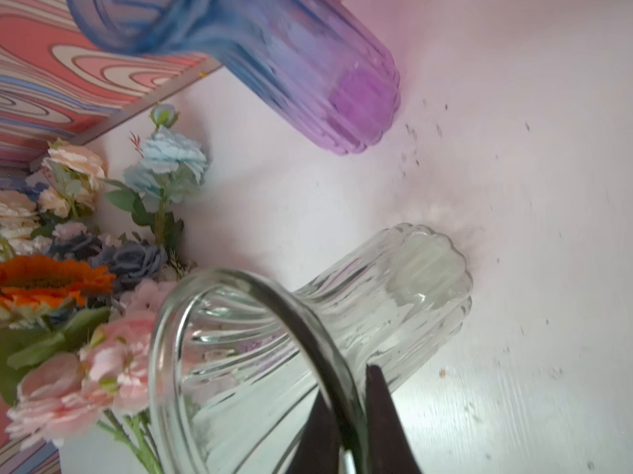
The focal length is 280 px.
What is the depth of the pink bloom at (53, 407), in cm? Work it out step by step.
Physical span ~ 6.3 cm
Endpoints: (26, 375), (74, 433)
Span in the image = sqrt((74 - 26)**2 + (433 - 375)**2) = 75 px
Distance from the camera = focal length * physical span / span in the image = 280 * 6.3 / 75 = 23.5 cm
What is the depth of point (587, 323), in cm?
23.1
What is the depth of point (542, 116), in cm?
24.0
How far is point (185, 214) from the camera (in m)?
0.413
